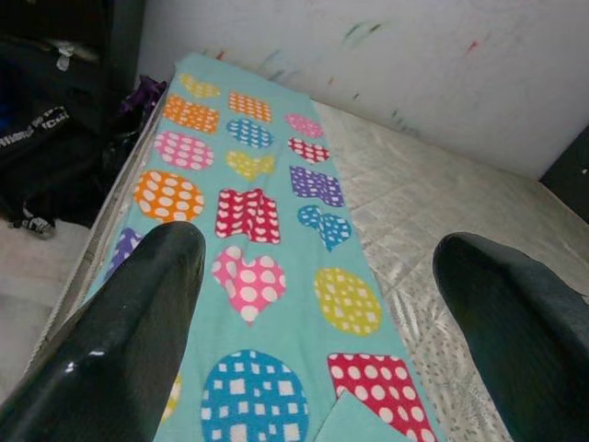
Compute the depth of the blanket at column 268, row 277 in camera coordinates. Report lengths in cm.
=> about 59.7 centimetres
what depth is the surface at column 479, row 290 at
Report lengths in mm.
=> about 83 millimetres
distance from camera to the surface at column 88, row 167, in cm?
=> about 98.3 centimetres
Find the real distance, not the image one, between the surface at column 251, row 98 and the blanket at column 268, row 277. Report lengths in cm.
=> about 72.8 centimetres
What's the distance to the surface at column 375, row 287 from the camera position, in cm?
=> about 68.8 centimetres
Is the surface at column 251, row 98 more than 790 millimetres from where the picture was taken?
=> yep
